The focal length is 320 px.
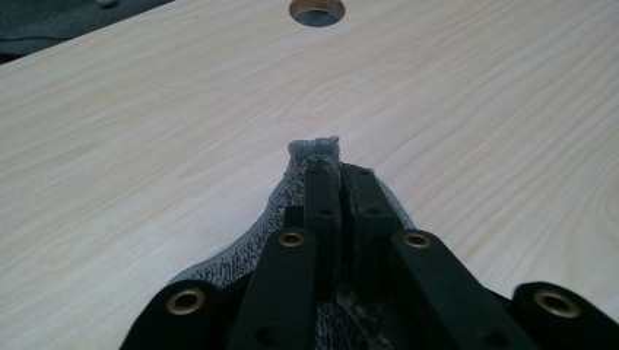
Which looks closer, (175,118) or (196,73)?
(175,118)

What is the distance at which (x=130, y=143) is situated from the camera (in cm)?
21.0

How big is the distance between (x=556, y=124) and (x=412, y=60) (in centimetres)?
11.2

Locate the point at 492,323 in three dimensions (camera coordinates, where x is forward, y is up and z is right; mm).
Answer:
(51, -24, 30)

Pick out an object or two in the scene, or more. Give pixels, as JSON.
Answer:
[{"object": "grey cloth", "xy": [314, 146]}]

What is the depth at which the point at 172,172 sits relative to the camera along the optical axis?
200mm

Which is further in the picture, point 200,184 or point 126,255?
point 200,184

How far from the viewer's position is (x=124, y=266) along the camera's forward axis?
6.76 inches

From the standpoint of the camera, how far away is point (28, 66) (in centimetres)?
24.1

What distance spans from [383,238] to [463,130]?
170 millimetres

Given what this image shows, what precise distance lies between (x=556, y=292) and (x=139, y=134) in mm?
228

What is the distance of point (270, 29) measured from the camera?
0.267m

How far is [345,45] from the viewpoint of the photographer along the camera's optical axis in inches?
10.17

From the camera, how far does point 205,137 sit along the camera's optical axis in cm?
21.3

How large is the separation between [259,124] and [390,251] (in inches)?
6.40

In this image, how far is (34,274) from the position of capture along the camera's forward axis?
0.169 meters

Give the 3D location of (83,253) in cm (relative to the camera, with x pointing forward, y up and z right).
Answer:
(17.5, -4.3, -12.5)
